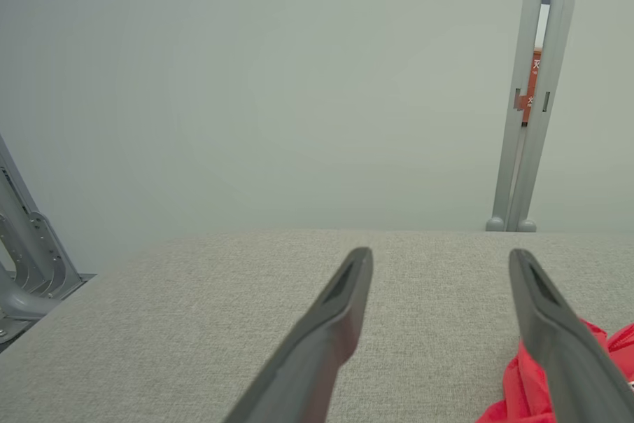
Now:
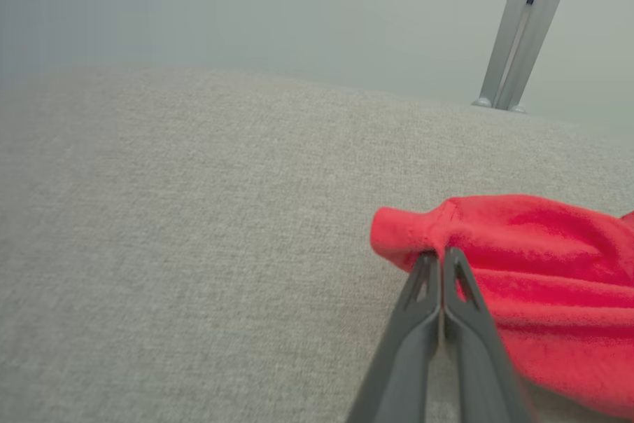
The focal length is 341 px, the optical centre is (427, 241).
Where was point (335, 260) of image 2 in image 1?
[393, 374]
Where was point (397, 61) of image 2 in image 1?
[420, 197]
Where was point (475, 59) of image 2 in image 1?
[484, 187]
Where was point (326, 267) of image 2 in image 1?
[387, 381]
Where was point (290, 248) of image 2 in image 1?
[360, 368]
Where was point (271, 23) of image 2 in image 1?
[320, 182]
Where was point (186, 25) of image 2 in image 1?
[255, 191]
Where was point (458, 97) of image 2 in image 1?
[473, 217]
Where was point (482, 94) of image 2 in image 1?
[494, 213]
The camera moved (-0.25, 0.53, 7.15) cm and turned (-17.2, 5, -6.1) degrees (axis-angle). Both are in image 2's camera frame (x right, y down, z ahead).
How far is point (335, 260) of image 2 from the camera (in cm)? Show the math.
In image 1: (393, 374)
Lens distortion: small
With the camera's turn undone = (393, 374) rotated by (17.2, -5, 6.1) degrees = (358, 261)
Parallax in x = 358 - 335 = 23 px
Pixels from centre = 358 - 427 = -69 px
Depth = (focal length * move right - pixels from centre * move ahead) / parallax = (341 * (-0.25) - (-69) * 7.15) / 23 = (-85.25 - (-493.35)) / 23 = 408.1 / 23 = 17.7 cm
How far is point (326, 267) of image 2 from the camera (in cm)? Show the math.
In image 1: (387, 381)
Lens distortion: small
With the camera's turn undone = (387, 381) rotated by (17.2, -5, 6.1) degrees = (352, 267)
Parallax in x = 352 - 326 = 26 px
Pixels from centre = 352 - 427 = -75 px
Depth = (focal length * move right - pixels from centre * move ahead) / parallax = (341 * (-0.25) - (-75) * 7.15) / 26 = (-85.25 - (-536.25)) / 26 = 451 / 26 = 17.3 cm
